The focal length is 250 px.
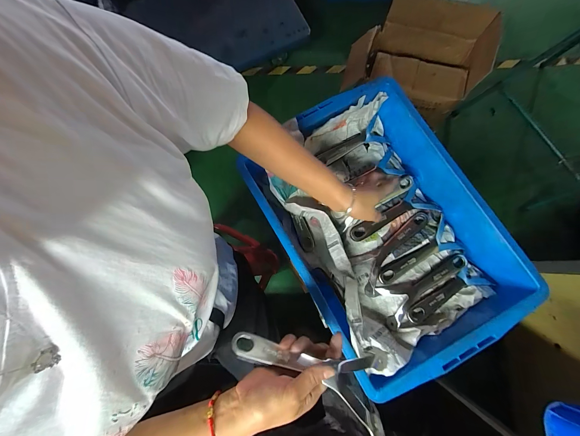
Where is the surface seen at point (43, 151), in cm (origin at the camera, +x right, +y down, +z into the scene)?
(-14.0, -3.8, 14.2)

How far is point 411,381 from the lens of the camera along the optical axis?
1.302 ft

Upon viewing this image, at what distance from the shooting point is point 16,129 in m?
0.133

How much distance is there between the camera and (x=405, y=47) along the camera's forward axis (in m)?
1.111

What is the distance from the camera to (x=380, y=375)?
0.409 m

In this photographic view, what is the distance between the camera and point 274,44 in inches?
43.36

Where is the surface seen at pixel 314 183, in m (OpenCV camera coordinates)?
(0.039, -0.054, 0.396)

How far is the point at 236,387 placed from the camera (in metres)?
0.294

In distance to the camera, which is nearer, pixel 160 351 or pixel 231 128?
pixel 160 351

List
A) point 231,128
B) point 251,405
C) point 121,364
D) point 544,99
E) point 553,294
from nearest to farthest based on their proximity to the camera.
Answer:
point 121,364 → point 251,405 → point 231,128 → point 553,294 → point 544,99

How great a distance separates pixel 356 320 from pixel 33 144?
0.455m

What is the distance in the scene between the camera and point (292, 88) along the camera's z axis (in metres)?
1.304

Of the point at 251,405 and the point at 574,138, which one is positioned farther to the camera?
the point at 574,138

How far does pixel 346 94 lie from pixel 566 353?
0.990 meters

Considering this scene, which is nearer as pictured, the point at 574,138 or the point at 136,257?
the point at 136,257

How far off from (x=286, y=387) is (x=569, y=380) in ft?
2.962

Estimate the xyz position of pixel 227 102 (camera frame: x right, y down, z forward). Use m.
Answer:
(-0.072, -0.133, 0.287)

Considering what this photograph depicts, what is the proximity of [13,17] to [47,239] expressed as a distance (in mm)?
116

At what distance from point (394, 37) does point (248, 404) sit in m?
1.383

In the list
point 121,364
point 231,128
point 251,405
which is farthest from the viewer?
point 231,128

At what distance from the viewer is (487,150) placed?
121.5 centimetres

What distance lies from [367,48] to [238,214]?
89.2cm

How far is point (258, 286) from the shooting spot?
0.697m
